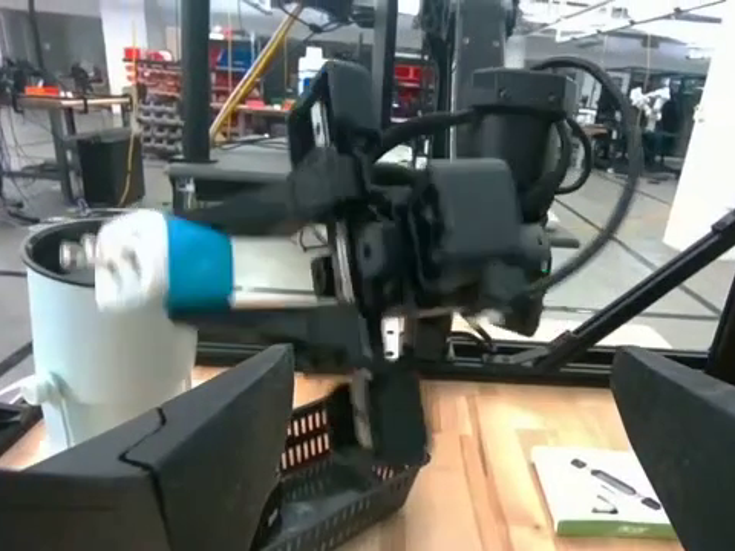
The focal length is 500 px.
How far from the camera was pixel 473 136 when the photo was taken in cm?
27.4

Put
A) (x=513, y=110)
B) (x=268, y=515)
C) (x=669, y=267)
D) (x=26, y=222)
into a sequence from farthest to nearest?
(x=26, y=222)
(x=669, y=267)
(x=268, y=515)
(x=513, y=110)

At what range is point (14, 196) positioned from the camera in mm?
3661

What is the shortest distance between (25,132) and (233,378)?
4.569m

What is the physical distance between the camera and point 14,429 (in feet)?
1.444

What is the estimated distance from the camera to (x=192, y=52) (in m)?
0.835

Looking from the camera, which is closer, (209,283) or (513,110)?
(209,283)

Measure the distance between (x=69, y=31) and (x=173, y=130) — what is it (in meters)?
1.000

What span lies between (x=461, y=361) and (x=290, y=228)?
387mm

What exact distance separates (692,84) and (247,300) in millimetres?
4647

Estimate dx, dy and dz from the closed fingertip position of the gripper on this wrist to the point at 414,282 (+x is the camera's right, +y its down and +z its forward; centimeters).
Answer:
(0.2, -1.7, 12.2)

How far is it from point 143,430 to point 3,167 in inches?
171.53

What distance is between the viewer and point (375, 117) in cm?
24.2

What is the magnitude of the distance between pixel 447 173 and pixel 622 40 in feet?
14.167

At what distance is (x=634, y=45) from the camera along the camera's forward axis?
11.920 feet

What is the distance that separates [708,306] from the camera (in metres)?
2.656

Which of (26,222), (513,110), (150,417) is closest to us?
(150,417)

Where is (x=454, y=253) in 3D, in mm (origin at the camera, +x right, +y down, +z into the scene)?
(34, -9, 192)

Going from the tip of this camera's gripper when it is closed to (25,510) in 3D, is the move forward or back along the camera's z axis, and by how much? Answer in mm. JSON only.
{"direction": "back", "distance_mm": 65}

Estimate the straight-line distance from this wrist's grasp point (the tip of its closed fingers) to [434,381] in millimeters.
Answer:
473

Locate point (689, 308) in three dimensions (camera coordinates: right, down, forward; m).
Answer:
(1.822, 0.186, 2.635)

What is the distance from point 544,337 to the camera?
0.621 metres

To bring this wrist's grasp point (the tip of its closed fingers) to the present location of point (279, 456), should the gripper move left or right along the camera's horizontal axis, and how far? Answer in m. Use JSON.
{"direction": "left", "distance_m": 0.037}

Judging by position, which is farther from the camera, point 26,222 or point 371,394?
point 26,222

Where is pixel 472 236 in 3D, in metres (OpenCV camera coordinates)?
(0.041, -0.015, 0.192)

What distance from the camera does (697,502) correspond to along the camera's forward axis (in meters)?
0.075

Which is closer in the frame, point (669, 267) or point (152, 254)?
point (152, 254)
